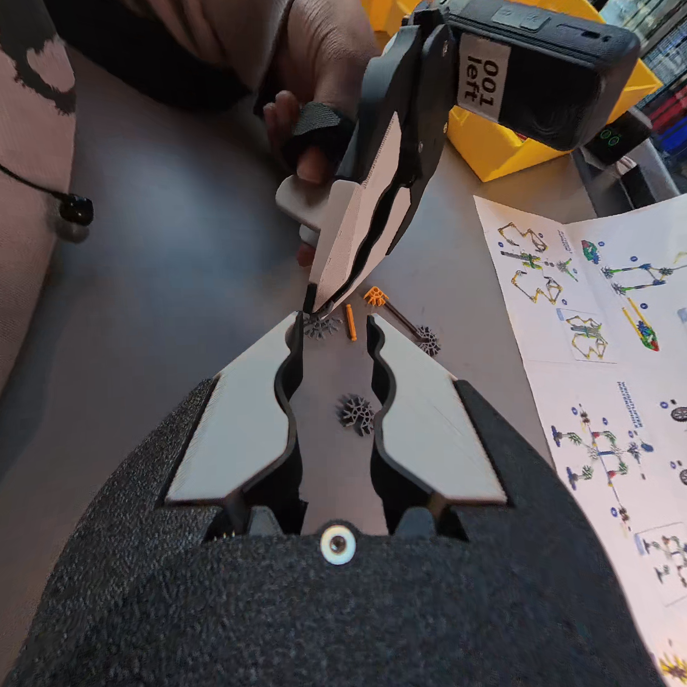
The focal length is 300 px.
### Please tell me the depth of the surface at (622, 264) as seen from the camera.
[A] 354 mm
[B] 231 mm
A

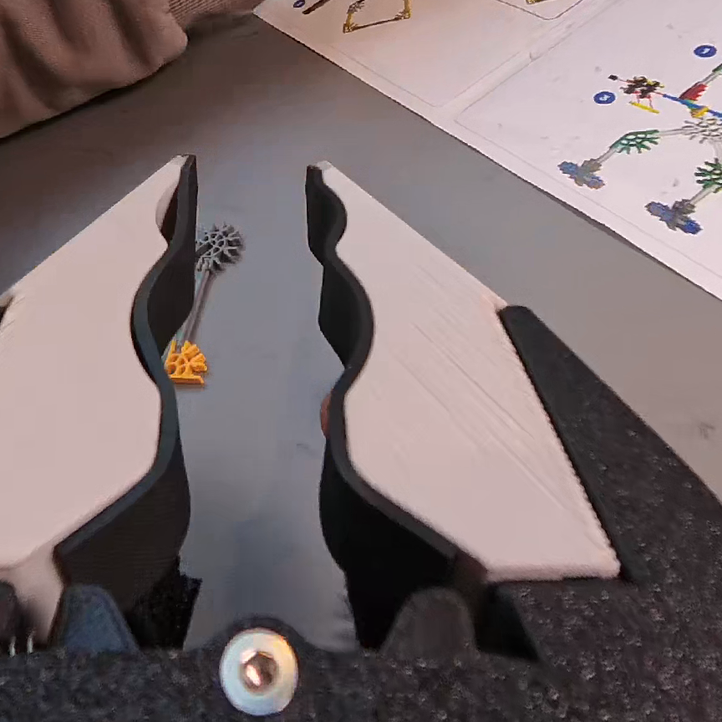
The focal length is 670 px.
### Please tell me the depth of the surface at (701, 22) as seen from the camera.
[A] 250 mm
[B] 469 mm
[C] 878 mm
A

